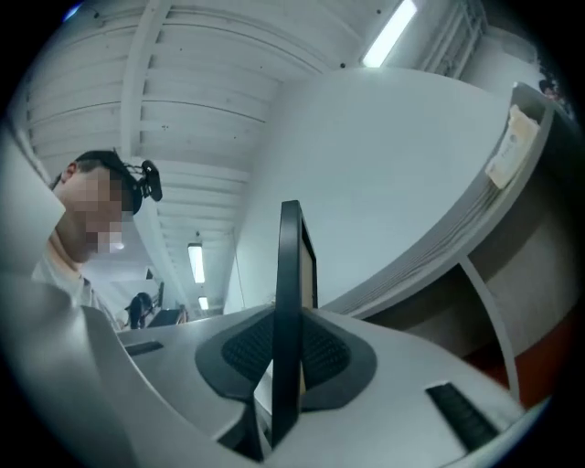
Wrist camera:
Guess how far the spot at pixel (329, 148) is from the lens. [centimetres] About 44.8 cm.
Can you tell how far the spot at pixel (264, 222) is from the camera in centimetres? About 92.8 cm.
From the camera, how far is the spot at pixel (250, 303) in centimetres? About 116.5 cm.
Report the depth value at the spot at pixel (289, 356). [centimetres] About 8.1 cm.
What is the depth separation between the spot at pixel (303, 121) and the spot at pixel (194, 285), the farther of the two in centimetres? About 218.6 cm.
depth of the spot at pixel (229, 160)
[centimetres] About 128.1 cm.
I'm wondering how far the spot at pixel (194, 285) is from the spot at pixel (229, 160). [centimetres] About 304.0 cm.
